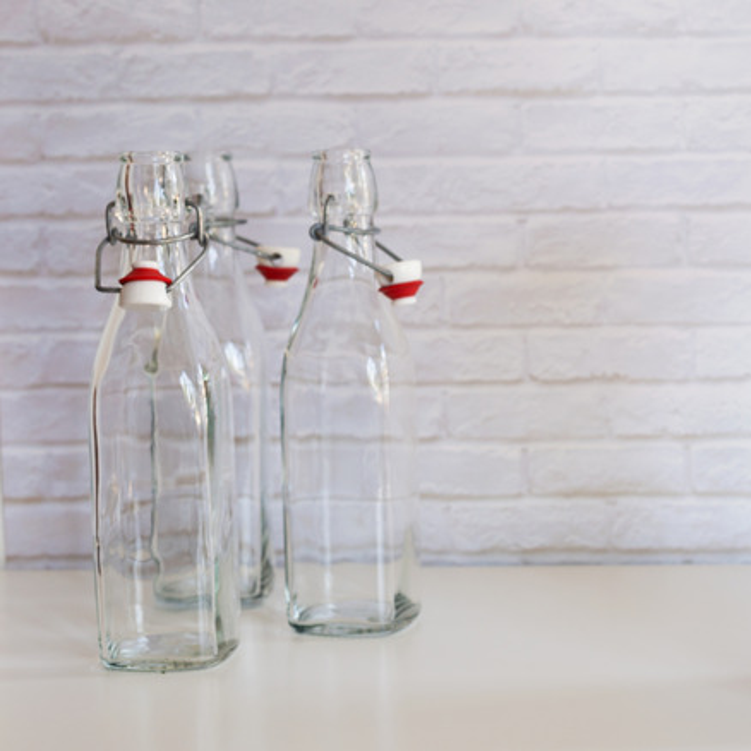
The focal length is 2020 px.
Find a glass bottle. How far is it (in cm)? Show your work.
Pixel: (162, 441)
Endpoints: (151, 153), (167, 667)
Size in pixels = sqrt((167 - 151)^2 + (667 - 153)^2) = 514 px
True size ≈ 24.6 cm
Depth = focal length * true size / size in pixels = 2020 * 24.6 / 514 = 96.7 cm
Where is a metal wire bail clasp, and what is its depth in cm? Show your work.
Pixel: (148, 271)
Endpoints: (98, 290), (203, 230)
Size in pixels = sqrt((203 - 98)^2 + (290 - 230)^2) = 121 px
True size ≈ 5.5 cm
Depth = focal length * true size / size in pixels = 2020 * 5.5 / 121 = 91.8 cm
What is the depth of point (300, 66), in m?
1.127
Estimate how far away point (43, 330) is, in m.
1.149
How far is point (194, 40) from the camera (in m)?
1.126
